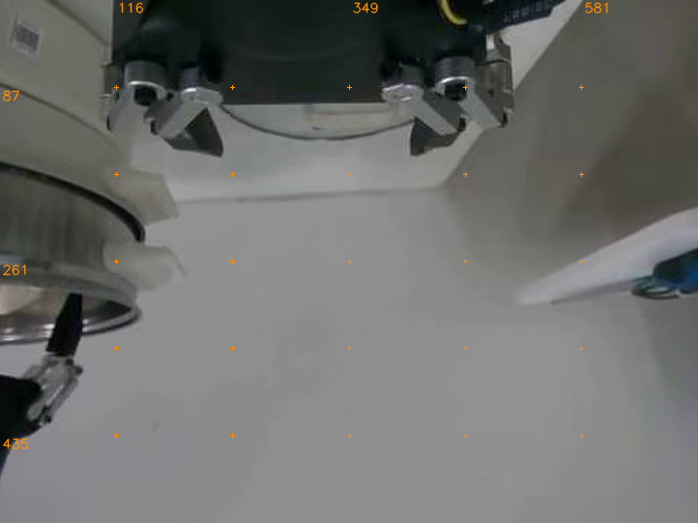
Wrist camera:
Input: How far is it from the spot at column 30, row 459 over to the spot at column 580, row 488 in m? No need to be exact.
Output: 0.75
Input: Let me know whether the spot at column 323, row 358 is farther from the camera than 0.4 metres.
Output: yes
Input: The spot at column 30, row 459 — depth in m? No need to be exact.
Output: 0.60
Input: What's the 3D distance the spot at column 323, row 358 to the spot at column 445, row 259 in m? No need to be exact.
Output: 0.25
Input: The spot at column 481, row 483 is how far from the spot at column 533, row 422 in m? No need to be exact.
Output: 0.12
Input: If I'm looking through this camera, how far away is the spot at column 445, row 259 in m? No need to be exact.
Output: 0.74
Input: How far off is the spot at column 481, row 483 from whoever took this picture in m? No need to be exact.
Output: 0.66
